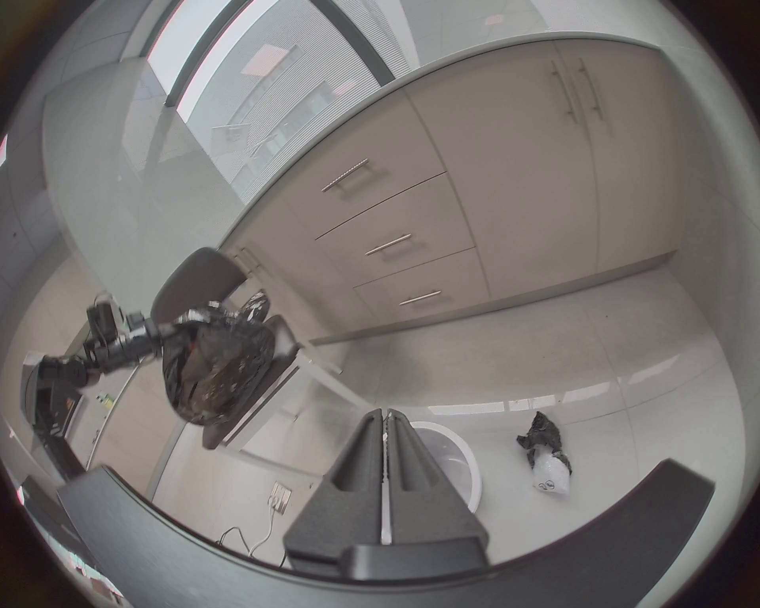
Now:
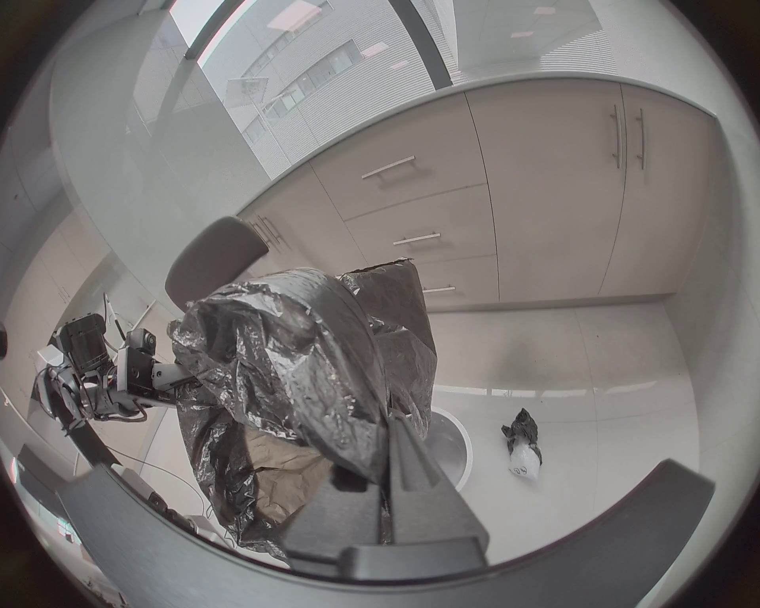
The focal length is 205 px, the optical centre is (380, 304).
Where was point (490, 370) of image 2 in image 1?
[495, 376]
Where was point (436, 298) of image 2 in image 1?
[424, 307]
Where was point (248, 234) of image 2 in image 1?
[226, 263]
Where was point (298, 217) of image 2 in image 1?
[274, 243]
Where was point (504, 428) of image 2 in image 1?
[519, 438]
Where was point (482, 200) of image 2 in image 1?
[446, 190]
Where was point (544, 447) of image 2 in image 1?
[572, 453]
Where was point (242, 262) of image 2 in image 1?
[221, 290]
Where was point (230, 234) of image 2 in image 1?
[207, 263]
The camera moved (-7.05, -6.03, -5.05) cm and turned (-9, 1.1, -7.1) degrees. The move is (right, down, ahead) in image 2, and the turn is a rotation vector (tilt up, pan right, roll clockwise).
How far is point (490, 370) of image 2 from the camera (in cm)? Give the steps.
Match in image 1: (495, 376)
Lens distortion: too large to triangulate
Depth by eye: about 66.4 cm
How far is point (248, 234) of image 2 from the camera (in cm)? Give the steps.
Match in image 1: (226, 263)
Lens distortion: too large to triangulate
Depth by eye: about 59.7 cm
